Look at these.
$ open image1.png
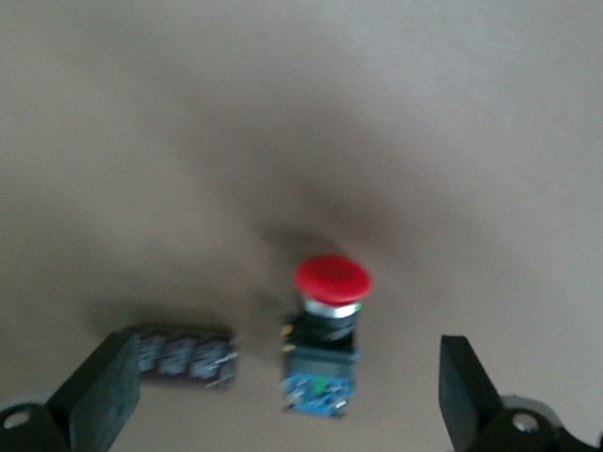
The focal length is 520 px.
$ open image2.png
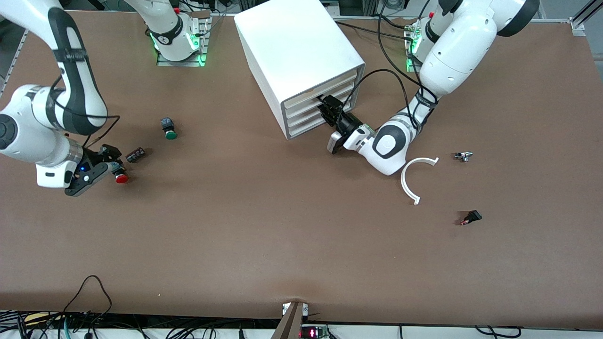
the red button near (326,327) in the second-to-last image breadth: 4 centimetres
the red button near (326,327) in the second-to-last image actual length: 8 centimetres
